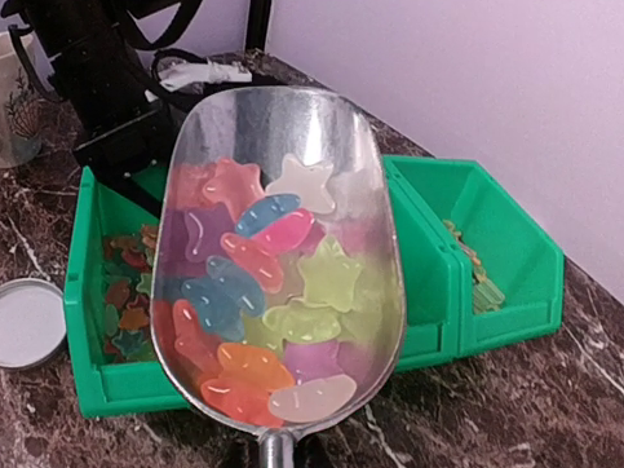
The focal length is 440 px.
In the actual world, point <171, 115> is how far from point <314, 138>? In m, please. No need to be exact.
0.17 m
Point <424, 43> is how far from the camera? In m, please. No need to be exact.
0.59 m
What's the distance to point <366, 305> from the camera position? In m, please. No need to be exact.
0.11 m
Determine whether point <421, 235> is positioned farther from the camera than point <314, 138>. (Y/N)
Y
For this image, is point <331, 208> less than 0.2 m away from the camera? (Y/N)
Y
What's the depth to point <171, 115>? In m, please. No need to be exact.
0.27 m
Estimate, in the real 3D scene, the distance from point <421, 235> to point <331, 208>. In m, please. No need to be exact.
0.20 m
